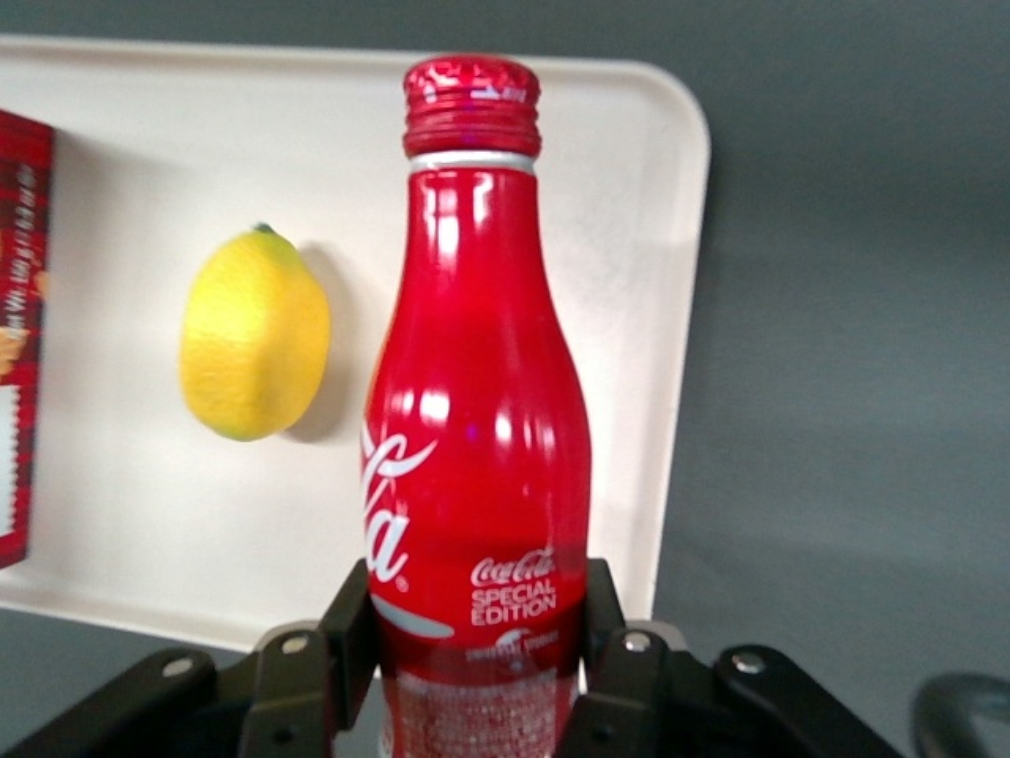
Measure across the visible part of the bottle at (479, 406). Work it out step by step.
True span ~ 4.1 cm
Opposite edges: (366, 406), (584, 406)
Span in the image = 584 - 366 = 218 px
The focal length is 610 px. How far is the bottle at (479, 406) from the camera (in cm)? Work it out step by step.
Distance = focal length * true span / span in the image = 610 * 4.1 / 218 = 11.5 cm
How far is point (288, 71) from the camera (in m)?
0.267
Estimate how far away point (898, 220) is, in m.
0.242
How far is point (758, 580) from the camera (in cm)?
25.9
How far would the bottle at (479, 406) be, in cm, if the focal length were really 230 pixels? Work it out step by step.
Distance = focal length * true span / span in the image = 230 * 4.1 / 218 = 4.3 cm
